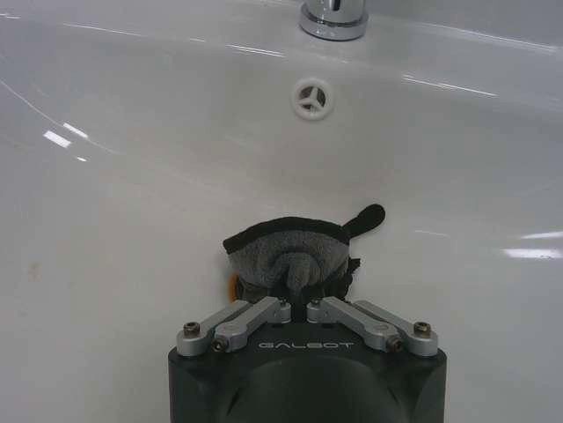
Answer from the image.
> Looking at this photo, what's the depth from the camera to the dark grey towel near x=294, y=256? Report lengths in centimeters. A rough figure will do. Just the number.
20
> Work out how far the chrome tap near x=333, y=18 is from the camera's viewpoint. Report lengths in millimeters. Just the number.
232
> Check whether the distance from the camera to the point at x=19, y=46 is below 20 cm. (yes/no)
no
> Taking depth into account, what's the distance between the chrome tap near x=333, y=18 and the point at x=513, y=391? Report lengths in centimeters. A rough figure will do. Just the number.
26
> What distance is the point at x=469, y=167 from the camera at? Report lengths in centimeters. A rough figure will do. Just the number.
23
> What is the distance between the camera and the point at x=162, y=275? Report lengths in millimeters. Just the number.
246
